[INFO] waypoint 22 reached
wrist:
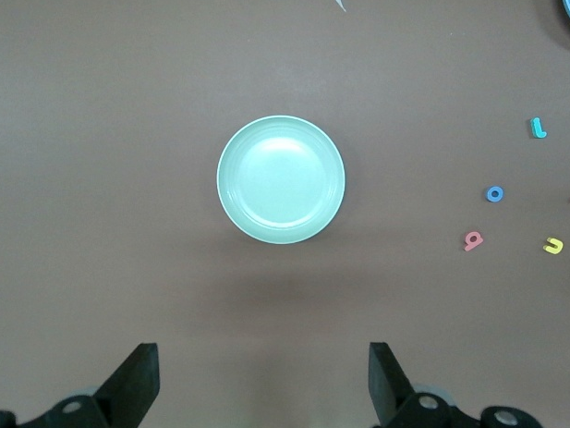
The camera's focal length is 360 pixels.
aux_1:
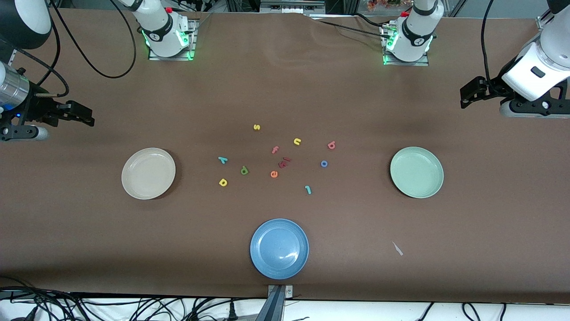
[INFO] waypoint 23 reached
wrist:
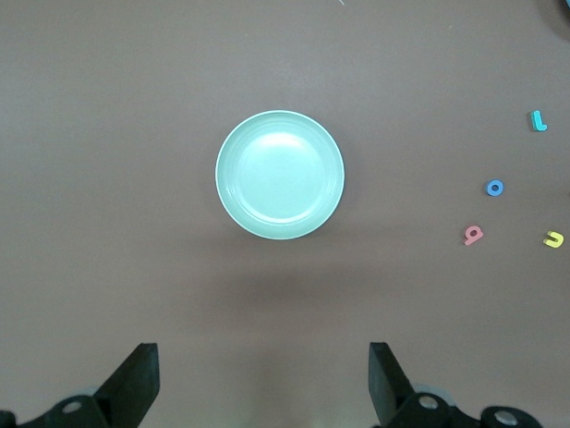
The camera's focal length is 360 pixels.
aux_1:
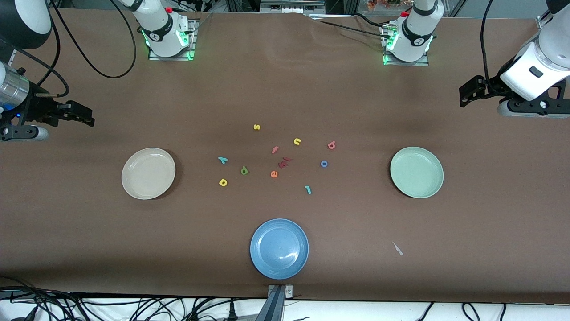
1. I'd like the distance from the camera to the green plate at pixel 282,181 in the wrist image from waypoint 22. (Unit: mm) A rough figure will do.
568 millimeters
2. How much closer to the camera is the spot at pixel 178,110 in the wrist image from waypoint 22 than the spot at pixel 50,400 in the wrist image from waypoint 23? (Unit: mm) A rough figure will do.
93 millimeters
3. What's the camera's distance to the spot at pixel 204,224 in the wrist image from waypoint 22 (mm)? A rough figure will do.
590 millimeters
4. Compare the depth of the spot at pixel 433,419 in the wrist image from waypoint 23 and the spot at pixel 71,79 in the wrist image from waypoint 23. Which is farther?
the spot at pixel 71,79 in the wrist image from waypoint 23
